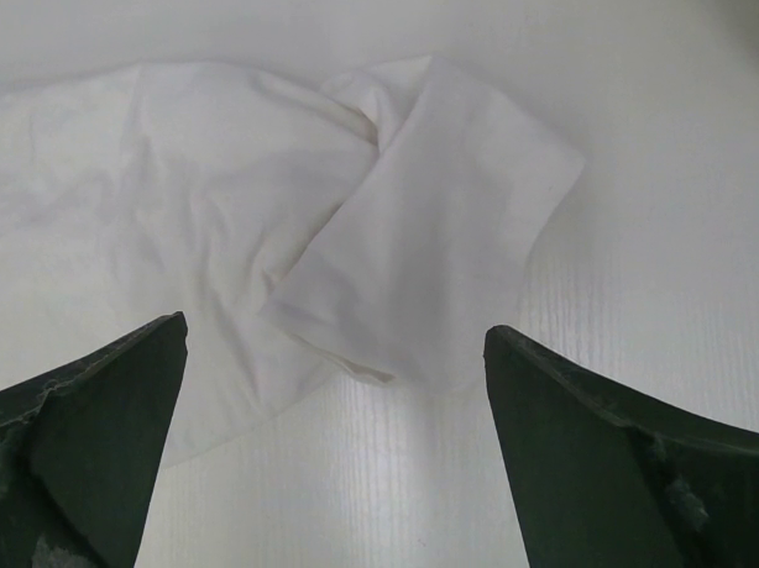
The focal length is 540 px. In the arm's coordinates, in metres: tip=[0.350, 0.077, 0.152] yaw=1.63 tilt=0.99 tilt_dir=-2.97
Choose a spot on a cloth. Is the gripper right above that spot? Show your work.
Cloth: at (50, 213)
Where the gripper would land: (382, 330)
Error right in the image ~ -0.198 m
Error up in the image ~ 0.069 m
Image right, in the arm's axes = (cos(yaw), sin(yaw)) = (cos(1.63), sin(1.63)) = (-0.059, 0.998)
Image up, in the arm's axes = (-sin(yaw), cos(yaw)) = (-0.998, -0.059)
Move = error right * image right + error up * image up = -0.198 * (-0.059, 0.998) + 0.069 * (-0.998, -0.059) = (-0.057, -0.202) m
New position = tip + move = (0.350, 0.077) + (-0.057, -0.202) = (0.293, -0.125) m
Length of the move = sqrt((-0.057)**2 + (-0.202)**2) = 0.210 m
Lined up (within 0.02 m)? 0.210 >= 0.02, so no
